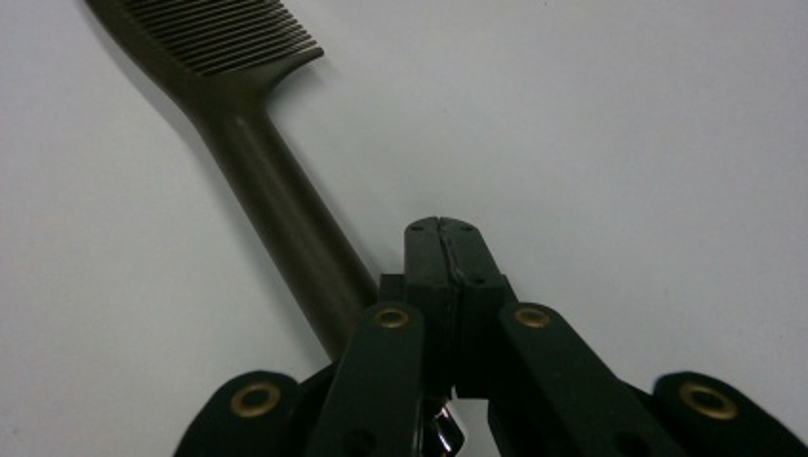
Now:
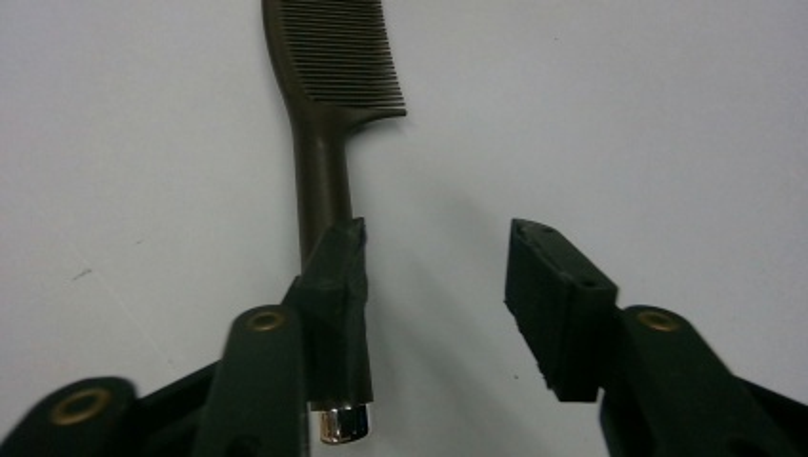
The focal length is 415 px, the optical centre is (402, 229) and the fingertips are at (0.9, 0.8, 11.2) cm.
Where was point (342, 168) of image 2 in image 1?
[278, 141]
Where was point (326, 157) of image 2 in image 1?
[254, 133]
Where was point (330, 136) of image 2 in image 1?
[246, 109]
